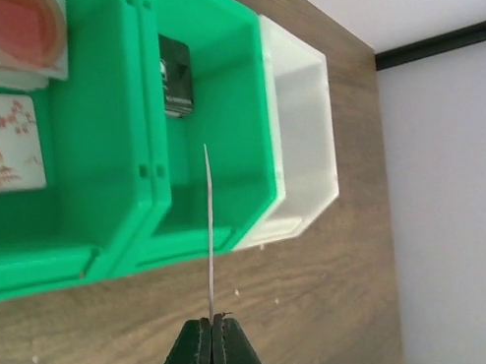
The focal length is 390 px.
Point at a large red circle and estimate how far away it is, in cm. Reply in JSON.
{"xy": [12, 15], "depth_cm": 19.2}
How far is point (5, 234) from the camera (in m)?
0.212
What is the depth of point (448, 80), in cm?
75.0
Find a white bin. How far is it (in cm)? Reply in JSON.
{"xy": [296, 72], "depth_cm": 39.0}
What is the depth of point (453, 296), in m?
0.756
